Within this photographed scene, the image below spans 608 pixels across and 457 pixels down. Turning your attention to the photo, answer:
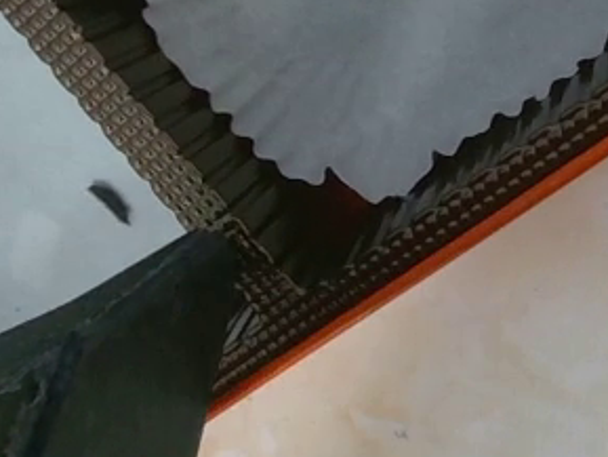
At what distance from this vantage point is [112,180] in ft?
0.696

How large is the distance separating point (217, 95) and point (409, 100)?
1.48 inches

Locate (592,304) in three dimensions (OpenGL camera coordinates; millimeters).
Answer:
(60, -16, -185)

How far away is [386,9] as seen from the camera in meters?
0.167

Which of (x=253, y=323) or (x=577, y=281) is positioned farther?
(x=577, y=281)

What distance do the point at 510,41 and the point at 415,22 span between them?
0.018 m

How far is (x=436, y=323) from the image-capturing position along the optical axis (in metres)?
0.198

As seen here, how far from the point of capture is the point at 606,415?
7.59 inches

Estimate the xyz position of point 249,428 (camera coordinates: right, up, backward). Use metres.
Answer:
(-0.011, -0.046, -0.224)

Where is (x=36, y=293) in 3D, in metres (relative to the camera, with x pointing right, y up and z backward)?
(-0.060, -0.014, -0.229)

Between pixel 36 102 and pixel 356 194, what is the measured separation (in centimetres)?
7.7

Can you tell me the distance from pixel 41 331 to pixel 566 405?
123 millimetres

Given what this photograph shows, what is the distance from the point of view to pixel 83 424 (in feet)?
0.344

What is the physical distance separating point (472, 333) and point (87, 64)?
9.5cm

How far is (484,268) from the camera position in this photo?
0.190 metres

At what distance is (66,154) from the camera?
214mm

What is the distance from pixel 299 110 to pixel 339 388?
2.69 inches

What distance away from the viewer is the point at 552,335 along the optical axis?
19.1 centimetres

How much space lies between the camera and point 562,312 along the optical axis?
188 mm
